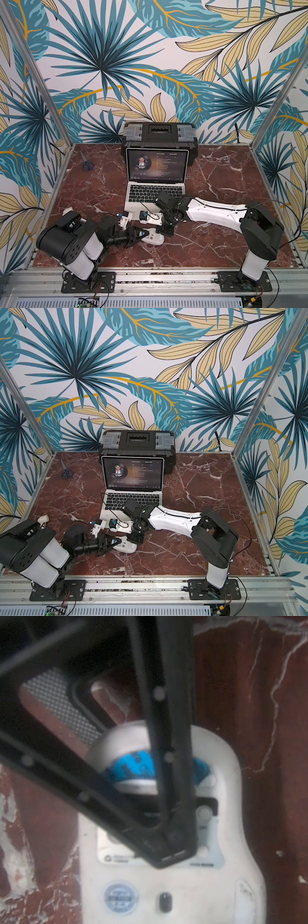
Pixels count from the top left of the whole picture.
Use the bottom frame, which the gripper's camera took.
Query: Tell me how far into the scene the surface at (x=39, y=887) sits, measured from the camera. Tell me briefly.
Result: Depth: 15.9 centimetres.
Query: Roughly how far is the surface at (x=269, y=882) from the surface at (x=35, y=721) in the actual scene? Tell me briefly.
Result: Around 10.8 centimetres.
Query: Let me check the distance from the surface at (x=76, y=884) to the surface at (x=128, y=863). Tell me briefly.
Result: About 7.0 centimetres.
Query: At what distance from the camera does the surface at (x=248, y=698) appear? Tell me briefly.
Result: Approximately 12.6 centimetres.
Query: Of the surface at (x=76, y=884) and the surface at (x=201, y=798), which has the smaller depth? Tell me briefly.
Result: Closer: the surface at (x=201, y=798)
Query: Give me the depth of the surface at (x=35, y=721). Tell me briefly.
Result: Roughly 8.1 centimetres from the viewpoint.
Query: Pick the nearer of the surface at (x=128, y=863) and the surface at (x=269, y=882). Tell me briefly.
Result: It's the surface at (x=128, y=863).
